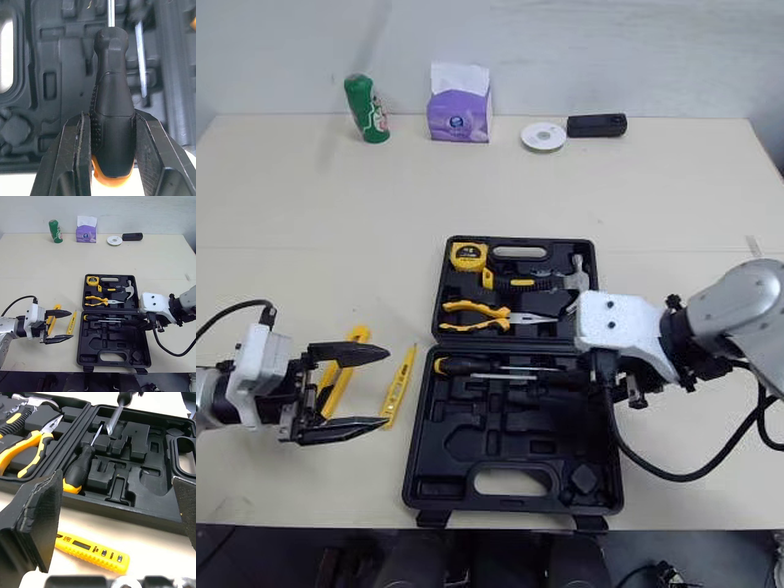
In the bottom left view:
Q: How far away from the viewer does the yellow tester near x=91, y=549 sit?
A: 15.6 cm
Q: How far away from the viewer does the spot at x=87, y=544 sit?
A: 16.1 cm
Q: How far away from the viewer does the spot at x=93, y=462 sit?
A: 21.2 cm
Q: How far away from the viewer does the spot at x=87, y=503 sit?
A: 16.5 cm
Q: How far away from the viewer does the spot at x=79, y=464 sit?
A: 19.9 cm
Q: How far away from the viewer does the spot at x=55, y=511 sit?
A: 8.5 cm
